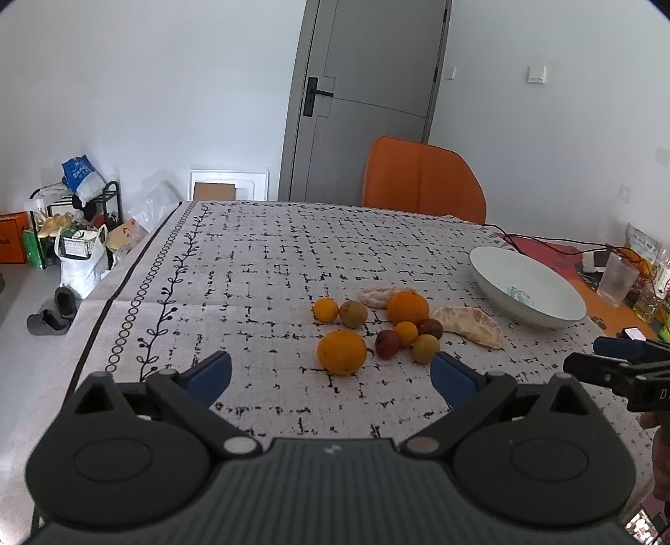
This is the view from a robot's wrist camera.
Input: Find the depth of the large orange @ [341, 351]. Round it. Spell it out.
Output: Twenty-four centimetres.
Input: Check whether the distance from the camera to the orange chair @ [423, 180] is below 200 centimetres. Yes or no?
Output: Yes.
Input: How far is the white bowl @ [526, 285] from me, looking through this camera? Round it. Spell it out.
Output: Forty-four centimetres.
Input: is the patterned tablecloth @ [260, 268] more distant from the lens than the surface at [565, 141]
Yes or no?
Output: No.
